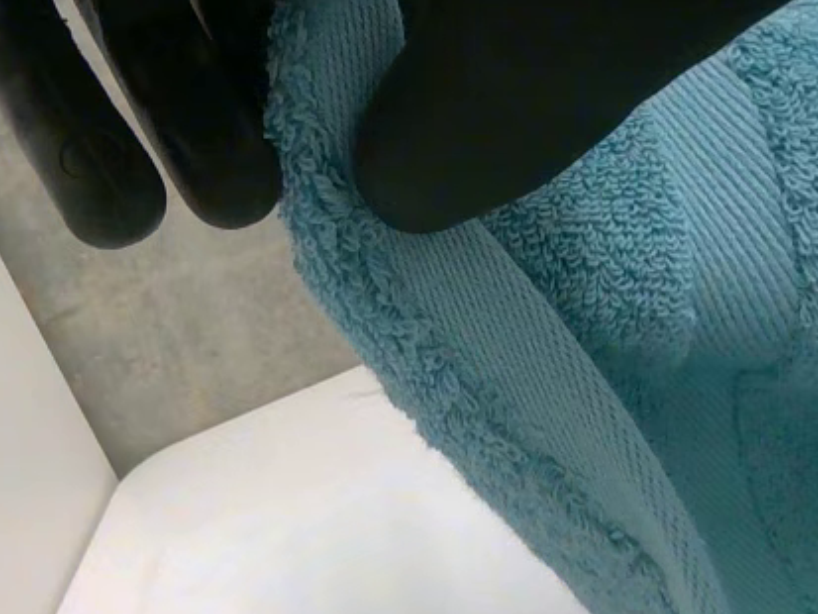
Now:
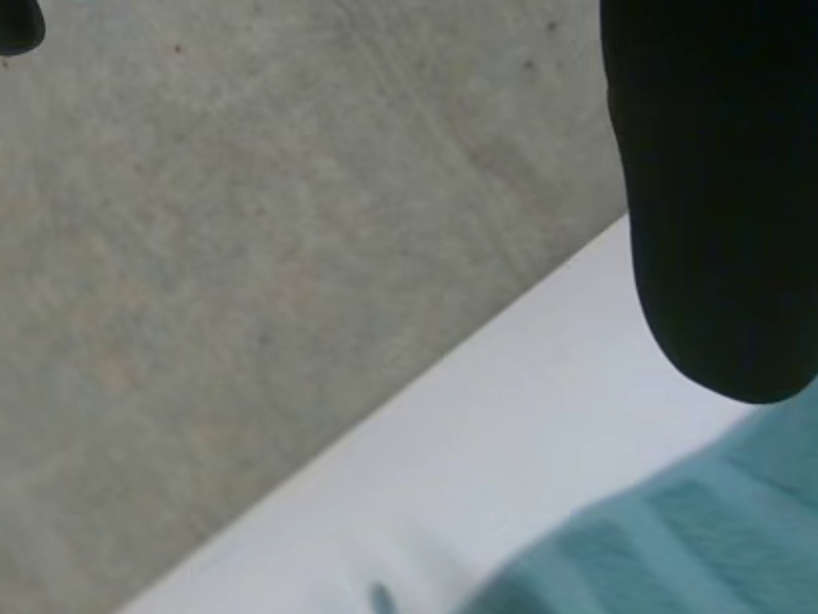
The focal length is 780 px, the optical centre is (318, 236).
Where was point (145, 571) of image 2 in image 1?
[310, 371]
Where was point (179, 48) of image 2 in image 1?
out of view
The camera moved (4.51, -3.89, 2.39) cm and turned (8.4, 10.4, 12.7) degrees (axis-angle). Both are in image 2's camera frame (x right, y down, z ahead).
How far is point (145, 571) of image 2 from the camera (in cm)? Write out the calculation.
Match in image 1: (310, 371)
Lens distortion: small
With the camera's turn undone = (310, 371) rotated by (-8.4, -10.4, -12.7) degrees = (209, 510)
Parallax in x = 209 - 145 = 64 px
Pixels from centre = 209 - 318 = -109 px
Depth = (focal length * move right - pixels from centre * move ahead) / parallax = (780 * 4.51 - (-109) * 2.39) / 64 = (3517.8 - (-260.51)) / 64 = 3778.31 / 64 = 59.0 cm
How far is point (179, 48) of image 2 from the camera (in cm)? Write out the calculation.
Match in image 1: out of view, so can't triangulate
Depth by eye ≈ 58.0 cm
